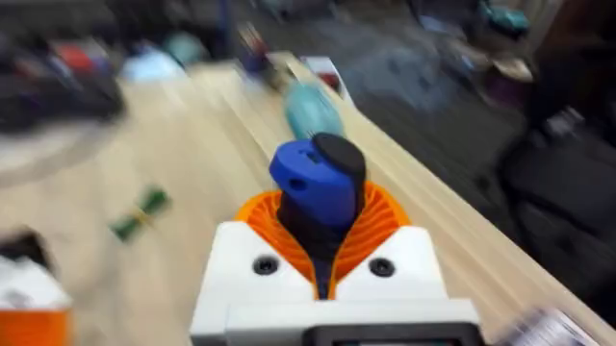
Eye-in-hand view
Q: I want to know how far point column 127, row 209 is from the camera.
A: ~49.7 cm.
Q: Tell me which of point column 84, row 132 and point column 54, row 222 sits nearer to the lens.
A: Point column 54, row 222.
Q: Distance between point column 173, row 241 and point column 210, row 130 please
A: ~23.8 cm.
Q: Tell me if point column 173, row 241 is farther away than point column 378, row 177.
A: No.
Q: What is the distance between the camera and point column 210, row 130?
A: ~64.1 cm.
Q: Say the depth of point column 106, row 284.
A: ~41.8 cm.
